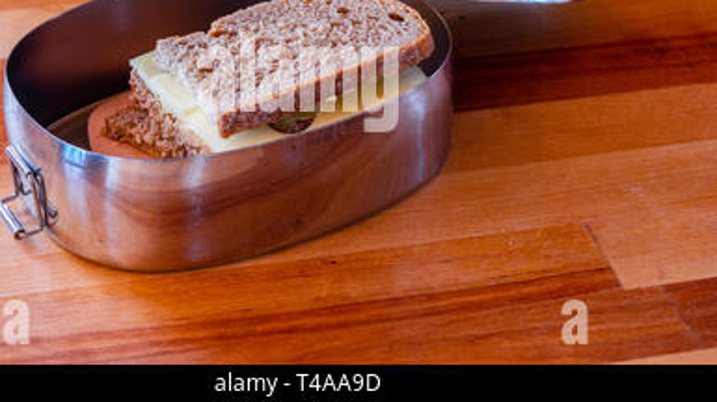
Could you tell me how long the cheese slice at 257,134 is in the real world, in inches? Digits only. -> 4
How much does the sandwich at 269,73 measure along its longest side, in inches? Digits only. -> 5
